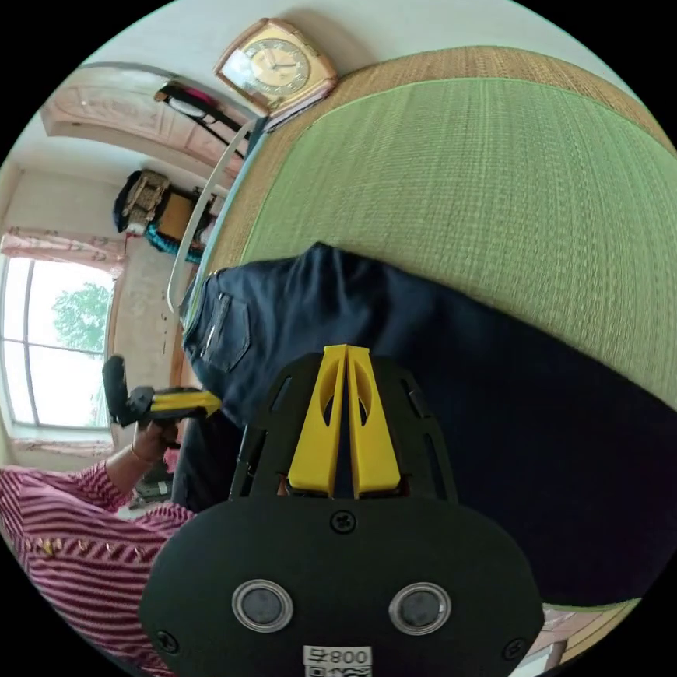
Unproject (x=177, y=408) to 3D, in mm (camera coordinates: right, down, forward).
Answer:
(-340, 139, 373)

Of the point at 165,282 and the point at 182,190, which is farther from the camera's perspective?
the point at 165,282

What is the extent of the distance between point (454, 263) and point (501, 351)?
0.422ft

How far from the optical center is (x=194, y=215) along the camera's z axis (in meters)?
0.797

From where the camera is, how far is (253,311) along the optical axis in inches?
16.65

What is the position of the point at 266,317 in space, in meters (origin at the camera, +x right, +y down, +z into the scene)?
(-0.134, -0.041, 0.396)

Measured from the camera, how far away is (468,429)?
0.186 m

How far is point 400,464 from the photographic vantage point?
61 millimetres

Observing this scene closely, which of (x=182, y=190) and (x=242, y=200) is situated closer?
(x=242, y=200)

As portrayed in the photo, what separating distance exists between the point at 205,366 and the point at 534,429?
63.8cm

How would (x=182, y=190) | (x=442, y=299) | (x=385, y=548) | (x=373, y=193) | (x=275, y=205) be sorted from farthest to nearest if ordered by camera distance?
(x=182, y=190), (x=275, y=205), (x=373, y=193), (x=442, y=299), (x=385, y=548)

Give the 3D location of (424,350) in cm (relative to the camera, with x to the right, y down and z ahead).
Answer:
(9.3, 1.2, 22.5)

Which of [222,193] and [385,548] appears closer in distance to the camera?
[385,548]

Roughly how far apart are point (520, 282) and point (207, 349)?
2.148 ft

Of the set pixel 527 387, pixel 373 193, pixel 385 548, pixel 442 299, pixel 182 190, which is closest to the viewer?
pixel 385 548

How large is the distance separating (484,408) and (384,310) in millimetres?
156

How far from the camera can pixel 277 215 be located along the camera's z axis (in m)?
0.528

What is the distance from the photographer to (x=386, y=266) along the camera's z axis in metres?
0.269

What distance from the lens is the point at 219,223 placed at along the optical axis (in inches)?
32.71

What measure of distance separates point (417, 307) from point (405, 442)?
0.192 m

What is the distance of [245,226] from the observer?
25.48 inches

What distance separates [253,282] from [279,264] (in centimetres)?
7.6

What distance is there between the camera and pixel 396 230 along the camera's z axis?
306mm
